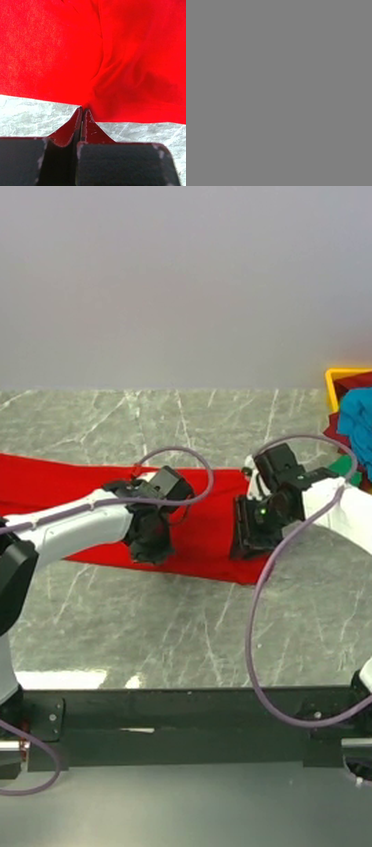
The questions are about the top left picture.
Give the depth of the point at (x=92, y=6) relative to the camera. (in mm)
122 millimetres, roughly.
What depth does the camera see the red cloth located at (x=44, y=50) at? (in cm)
Close to 13.9 centimetres.
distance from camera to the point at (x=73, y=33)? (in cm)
Somewhere near 13.2 centimetres.
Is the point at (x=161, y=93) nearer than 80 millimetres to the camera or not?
no
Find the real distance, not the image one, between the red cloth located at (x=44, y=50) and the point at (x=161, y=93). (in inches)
4.8 inches
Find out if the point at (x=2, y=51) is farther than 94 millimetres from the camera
yes
